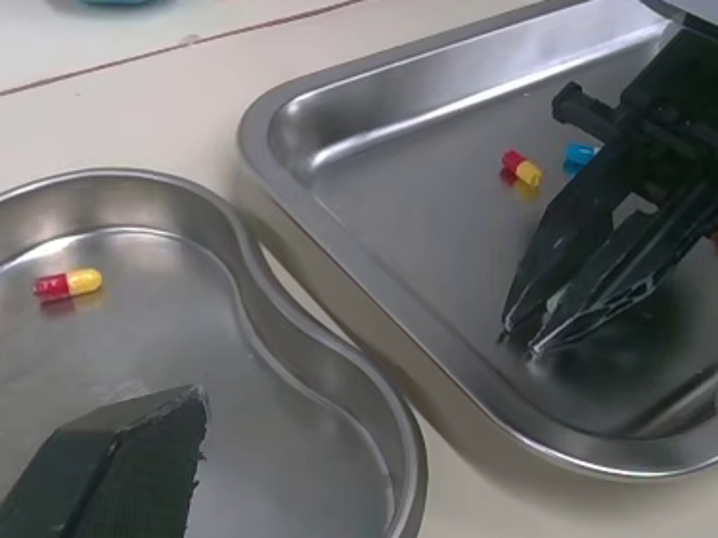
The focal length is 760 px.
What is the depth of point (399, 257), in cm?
26.3
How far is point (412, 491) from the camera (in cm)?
17.8
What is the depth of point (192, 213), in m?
0.253
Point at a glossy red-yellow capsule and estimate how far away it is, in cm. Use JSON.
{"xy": [81, 282], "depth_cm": 24.0}
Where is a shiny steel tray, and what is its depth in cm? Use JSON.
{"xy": [374, 150], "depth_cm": 30.6}
